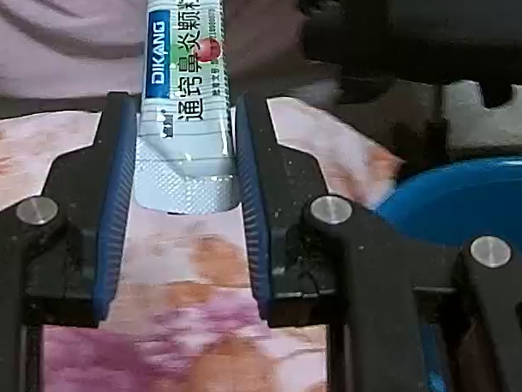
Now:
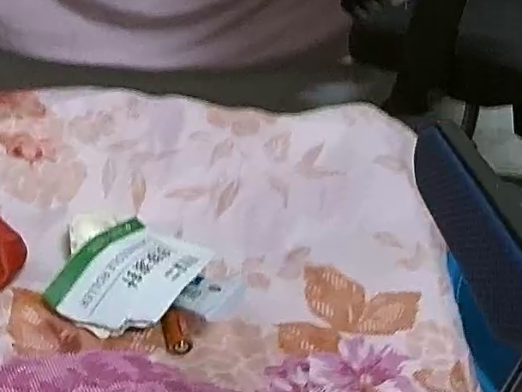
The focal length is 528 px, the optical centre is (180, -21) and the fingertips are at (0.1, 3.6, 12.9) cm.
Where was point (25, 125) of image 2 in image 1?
out of view
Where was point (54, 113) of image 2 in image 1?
[9, 136]
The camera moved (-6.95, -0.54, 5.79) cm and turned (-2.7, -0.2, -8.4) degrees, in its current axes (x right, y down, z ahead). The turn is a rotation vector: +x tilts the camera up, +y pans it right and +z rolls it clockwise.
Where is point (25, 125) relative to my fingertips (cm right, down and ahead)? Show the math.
Match in image 1: out of view, so can't triangulate
Depth by eye ≈ 35.2 cm
Right of the camera ≈ -10.9 cm
Down from the camera ≈ 10.3 cm
From the fingertips = (right, down, depth) - fingertips = (-10.9, 10.3, 35.2) - (0.1, 3.6, 12.9) = (-11.0, 6.7, 22.3) cm
Between the fingers? no
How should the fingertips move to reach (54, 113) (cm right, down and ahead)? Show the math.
Match in image 1: (9, 136)
Lens distortion: too large to triangulate
Depth by eye ≈ 36.5 cm
Right of the camera ≈ -9.1 cm
Down from the camera ≈ 9.7 cm
From the fingertips = (right, down, depth) - fingertips = (-9.1, 9.7, 36.5) - (0.1, 3.6, 12.9) = (-9.2, 6.1, 23.6) cm
Between the fingers? no
